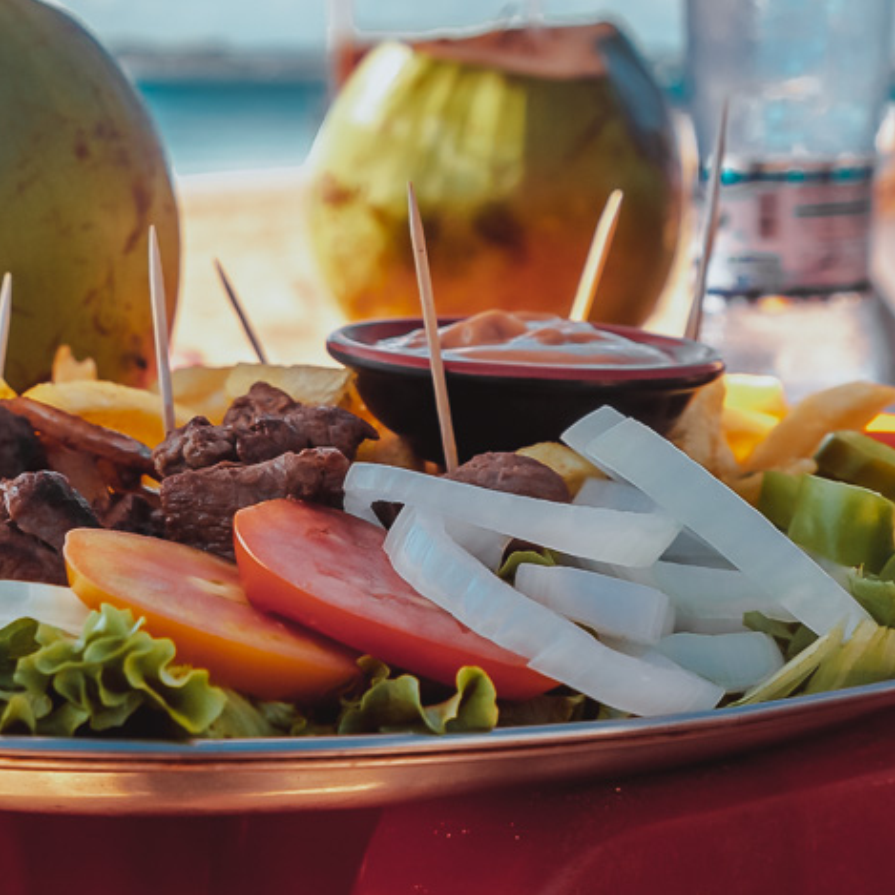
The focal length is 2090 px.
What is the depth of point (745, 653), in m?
0.407
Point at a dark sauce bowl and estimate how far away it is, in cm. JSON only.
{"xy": [514, 388], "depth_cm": 46.5}
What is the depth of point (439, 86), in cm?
77.6
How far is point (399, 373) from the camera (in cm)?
47.4
